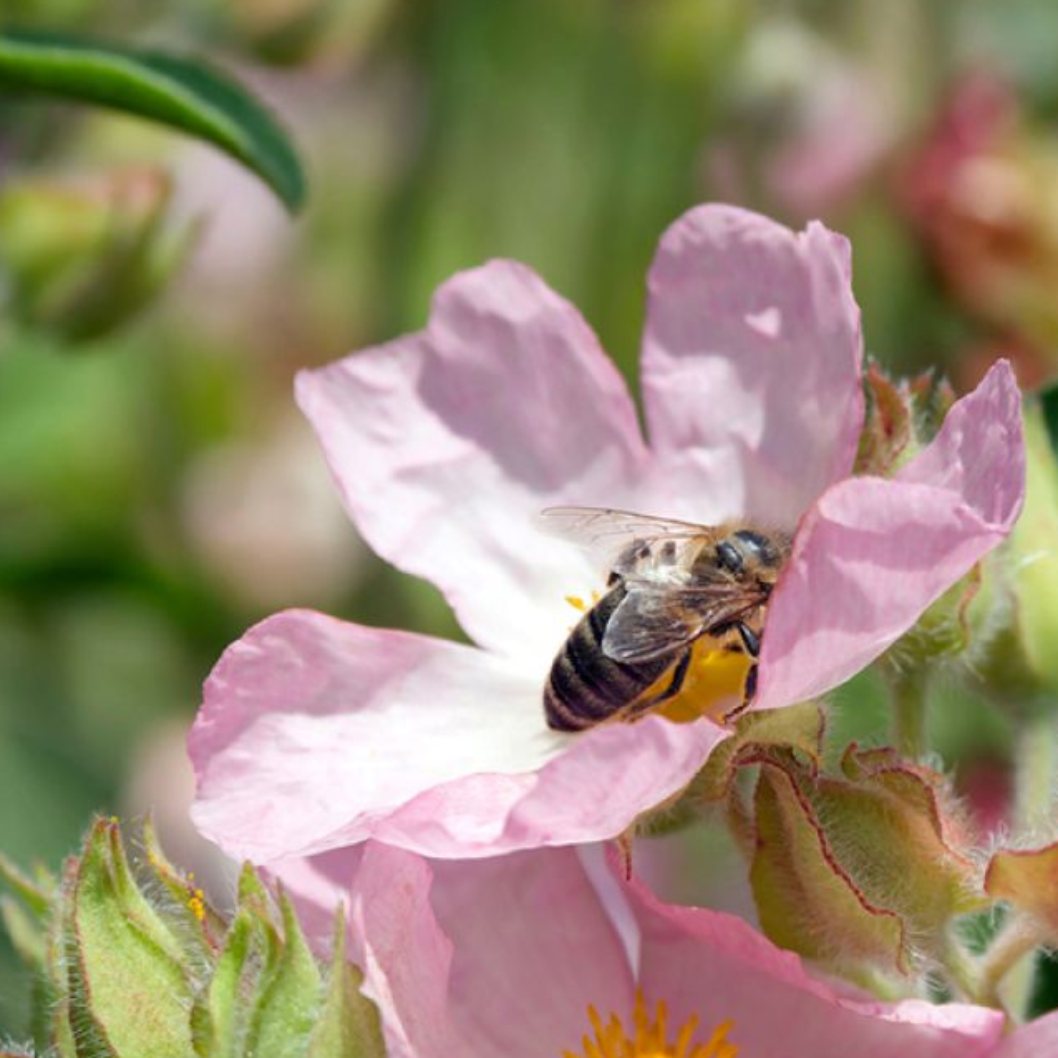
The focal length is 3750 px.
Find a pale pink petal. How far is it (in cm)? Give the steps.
Location: (480, 448)
Opposite edges: (463, 276), (504, 649)
Span in pixels = sqrt((504 - 463)^2 + (649 - 276)^2) = 375 px
True span: about 1.9 cm
Depth = focal length * true span / span in pixels = 3750 * 1.9 / 375 = 19.0 cm
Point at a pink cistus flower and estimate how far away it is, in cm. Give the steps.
Location: (523, 574)
Opposite edges: (196, 805), (1005, 363)
Span in pixels = sqrt((1005 - 196)^2 + (805 - 363)^2) = 922 px
True span: about 4.5 cm
Depth = focal length * true span / span in pixels = 3750 * 4.5 / 922 = 18.3 cm
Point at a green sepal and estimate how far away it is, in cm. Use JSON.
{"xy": [125, 994], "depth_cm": 16.3}
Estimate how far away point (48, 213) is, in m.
0.234
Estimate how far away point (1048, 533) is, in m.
0.179
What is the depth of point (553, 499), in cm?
19.3
